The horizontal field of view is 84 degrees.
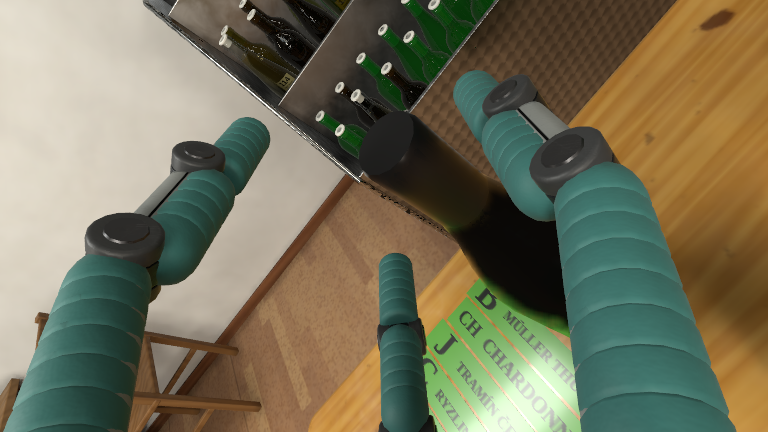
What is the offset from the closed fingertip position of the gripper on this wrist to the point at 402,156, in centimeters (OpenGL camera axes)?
(1.1, 1.0, 0.6)

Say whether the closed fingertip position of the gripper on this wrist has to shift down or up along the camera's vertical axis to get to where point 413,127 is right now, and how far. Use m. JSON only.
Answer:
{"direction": "up", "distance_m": 0.021}

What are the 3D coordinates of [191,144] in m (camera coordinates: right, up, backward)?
(-0.058, 0.021, -0.128)

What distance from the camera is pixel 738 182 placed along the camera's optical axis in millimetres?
341

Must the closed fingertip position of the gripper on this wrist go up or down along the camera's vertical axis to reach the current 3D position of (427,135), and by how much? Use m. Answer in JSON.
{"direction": "up", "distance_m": 0.019}

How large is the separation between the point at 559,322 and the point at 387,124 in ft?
0.586

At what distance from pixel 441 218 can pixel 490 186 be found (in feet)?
0.097

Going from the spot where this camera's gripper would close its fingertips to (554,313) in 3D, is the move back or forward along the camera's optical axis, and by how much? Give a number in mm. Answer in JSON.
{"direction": "forward", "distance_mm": 87}

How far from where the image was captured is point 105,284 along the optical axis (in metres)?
0.080

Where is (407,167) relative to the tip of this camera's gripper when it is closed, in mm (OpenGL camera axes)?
(13, 6, 4)

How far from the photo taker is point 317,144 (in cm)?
98.8

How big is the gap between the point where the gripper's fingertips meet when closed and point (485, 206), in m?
0.060

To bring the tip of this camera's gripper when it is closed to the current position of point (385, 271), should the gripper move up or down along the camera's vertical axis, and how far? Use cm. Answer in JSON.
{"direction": "down", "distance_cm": 3.7}

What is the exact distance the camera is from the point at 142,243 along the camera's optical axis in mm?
90

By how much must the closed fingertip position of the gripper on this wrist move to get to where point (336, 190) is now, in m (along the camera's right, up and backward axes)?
(-0.215, 0.105, -1.798)

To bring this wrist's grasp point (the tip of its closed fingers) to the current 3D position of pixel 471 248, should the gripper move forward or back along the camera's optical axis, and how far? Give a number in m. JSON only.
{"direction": "forward", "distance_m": 0.052}

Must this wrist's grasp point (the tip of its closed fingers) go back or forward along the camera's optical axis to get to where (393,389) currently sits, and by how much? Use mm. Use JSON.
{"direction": "back", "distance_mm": 27}

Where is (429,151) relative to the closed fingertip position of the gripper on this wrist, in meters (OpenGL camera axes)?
(0.022, 0.012, 0.000)

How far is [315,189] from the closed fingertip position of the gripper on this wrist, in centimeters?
178.8

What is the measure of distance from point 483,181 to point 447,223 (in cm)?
2.5
